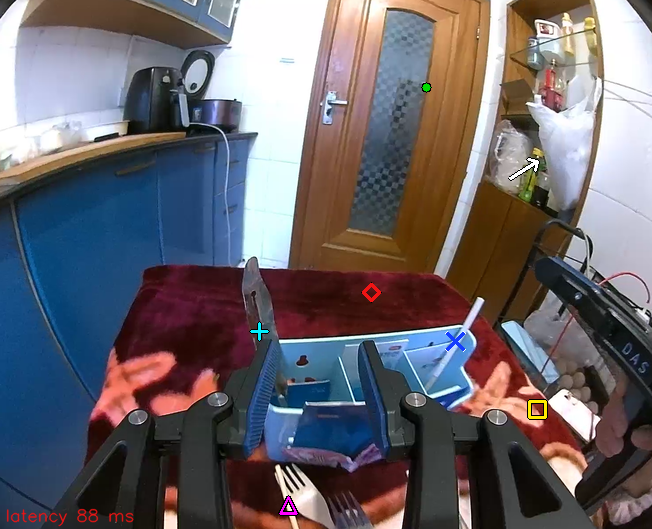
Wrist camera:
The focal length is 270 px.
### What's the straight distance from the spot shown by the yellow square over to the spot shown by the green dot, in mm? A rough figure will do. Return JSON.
{"value_mm": 1419}

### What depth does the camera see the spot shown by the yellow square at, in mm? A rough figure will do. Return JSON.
{"value_mm": 263}

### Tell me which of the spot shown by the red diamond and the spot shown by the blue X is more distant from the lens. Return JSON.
{"value": "spot shown by the red diamond"}

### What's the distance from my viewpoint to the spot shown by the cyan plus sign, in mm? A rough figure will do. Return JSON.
{"value_mm": 169}

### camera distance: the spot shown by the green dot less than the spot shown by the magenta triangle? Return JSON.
{"value": false}

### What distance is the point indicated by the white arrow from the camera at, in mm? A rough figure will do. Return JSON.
{"value_mm": 823}

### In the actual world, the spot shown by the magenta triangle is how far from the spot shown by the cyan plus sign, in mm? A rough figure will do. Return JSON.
{"value_mm": 149}

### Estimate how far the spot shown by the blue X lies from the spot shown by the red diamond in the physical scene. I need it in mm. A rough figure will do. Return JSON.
{"value_mm": 242}

